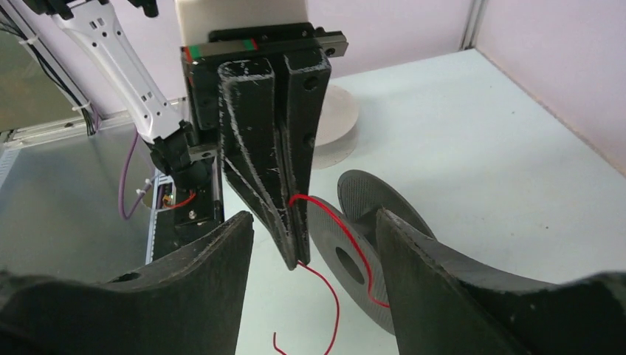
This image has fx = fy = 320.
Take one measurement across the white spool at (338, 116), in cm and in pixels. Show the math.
Actual size ≈ 16.9 cm
Opposite edges: (332, 165), (343, 88)
Apparent size = √((343 − 332)² + (165 − 88)²) = 78 px
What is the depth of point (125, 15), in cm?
66.7
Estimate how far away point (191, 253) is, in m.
0.09
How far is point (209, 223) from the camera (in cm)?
56.4
